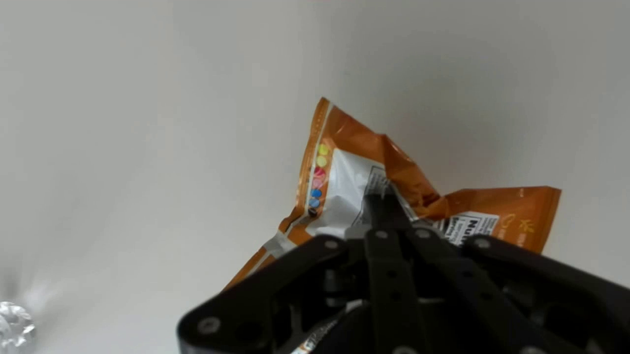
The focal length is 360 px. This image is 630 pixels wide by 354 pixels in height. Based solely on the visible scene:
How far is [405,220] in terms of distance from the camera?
0.141 meters

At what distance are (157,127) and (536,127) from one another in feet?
0.863

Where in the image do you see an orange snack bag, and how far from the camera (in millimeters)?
(342,193), 168 millimeters

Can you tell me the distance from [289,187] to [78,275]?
0.677 ft

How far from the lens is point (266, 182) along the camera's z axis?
0.261m

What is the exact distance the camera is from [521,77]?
0.217 m

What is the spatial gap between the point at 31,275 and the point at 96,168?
0.401 feet

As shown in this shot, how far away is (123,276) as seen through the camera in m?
0.297

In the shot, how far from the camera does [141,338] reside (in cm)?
29.8

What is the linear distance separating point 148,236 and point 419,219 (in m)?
0.225

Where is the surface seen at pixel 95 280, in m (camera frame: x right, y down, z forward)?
(-0.187, 0.085, 0.305)

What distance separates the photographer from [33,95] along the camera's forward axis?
1.006 ft

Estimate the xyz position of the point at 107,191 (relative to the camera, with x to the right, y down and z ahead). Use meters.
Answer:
(-0.172, 0.009, 0.295)

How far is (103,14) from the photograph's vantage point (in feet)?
0.937

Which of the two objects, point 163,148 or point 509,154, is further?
point 163,148

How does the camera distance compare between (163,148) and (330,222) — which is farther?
(163,148)

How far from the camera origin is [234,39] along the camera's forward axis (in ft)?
0.855
